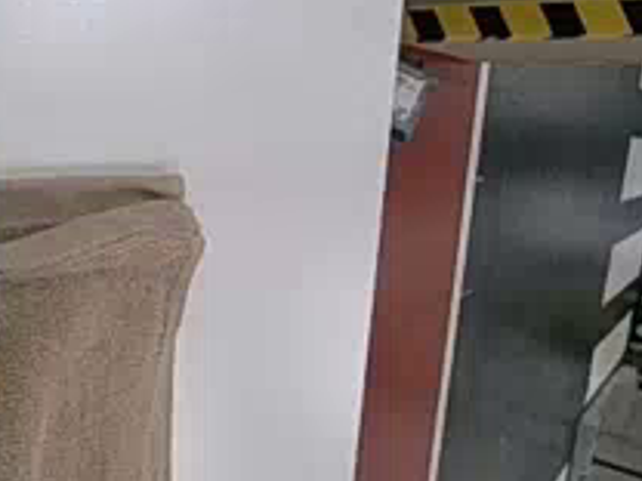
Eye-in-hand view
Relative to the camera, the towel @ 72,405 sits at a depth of 24 cm.
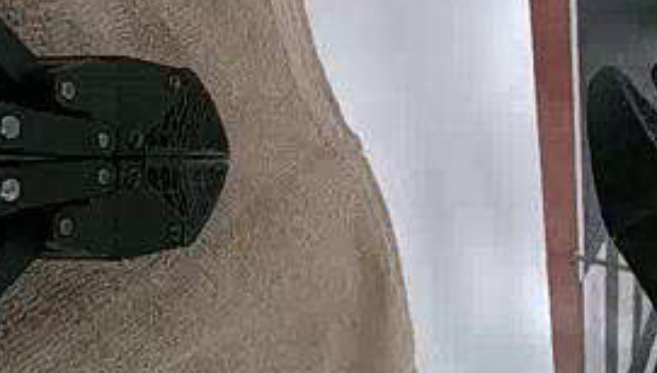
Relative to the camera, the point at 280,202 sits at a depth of 24 cm.
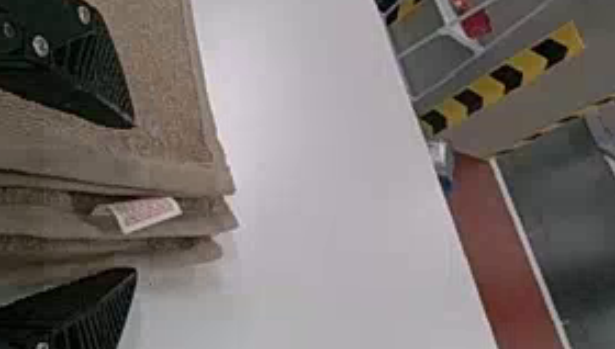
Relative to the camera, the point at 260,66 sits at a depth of 35 cm.
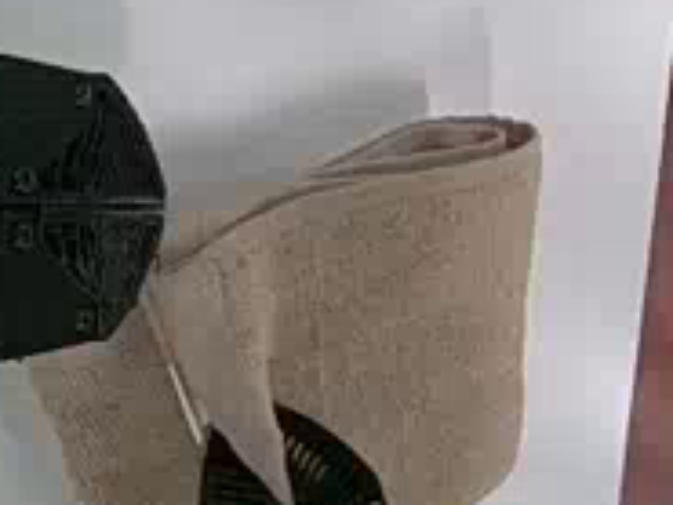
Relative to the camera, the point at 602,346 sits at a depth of 57 cm.
